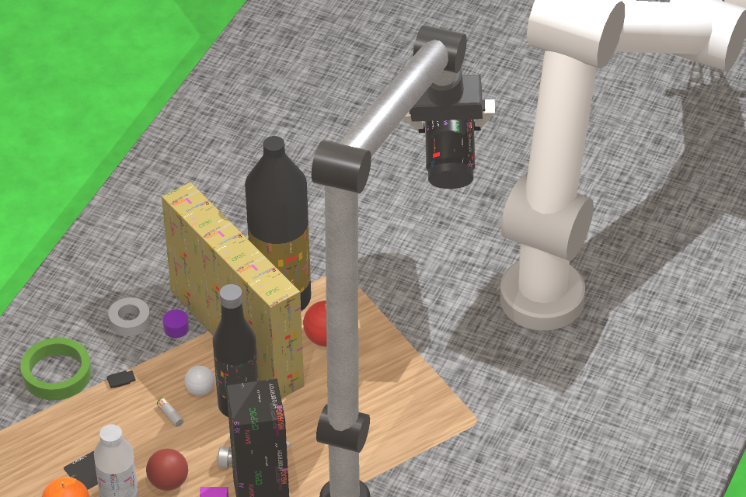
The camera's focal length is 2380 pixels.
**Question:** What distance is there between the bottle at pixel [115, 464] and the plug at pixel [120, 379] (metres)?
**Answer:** 0.25 meters.

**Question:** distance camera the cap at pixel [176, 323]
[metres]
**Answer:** 3.47 meters.

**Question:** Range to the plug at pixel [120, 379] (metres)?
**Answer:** 3.41 meters.

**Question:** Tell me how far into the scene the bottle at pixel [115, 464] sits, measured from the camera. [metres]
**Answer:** 3.19 meters.

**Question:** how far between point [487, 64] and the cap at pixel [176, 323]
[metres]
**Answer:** 0.76 meters.

